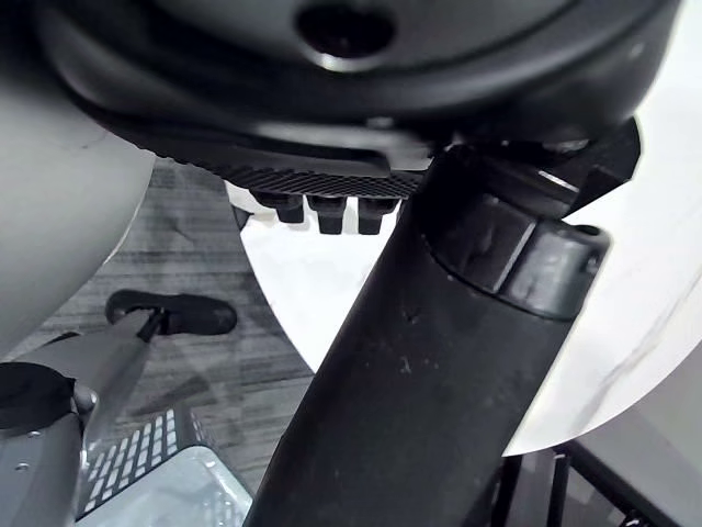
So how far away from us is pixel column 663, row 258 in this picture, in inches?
15.5 inches
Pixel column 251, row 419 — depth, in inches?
30.1 inches
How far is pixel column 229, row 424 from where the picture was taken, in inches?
29.5 inches
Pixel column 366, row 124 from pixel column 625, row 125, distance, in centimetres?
3.9 centimetres
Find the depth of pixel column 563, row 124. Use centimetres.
4.4 centimetres
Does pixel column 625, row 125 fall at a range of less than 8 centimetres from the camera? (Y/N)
Y
